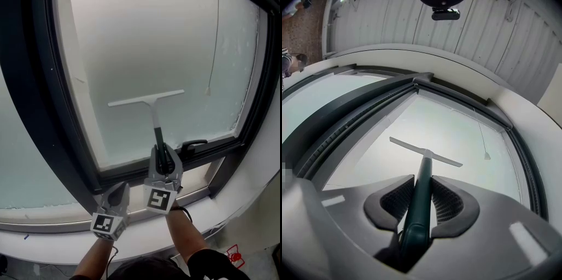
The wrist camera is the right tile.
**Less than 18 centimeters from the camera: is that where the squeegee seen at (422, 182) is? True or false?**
True.

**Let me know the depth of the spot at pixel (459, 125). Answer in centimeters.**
Approx. 41.2 centimeters.

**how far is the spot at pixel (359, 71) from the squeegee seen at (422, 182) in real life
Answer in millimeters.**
Approx. 2082 millimeters.

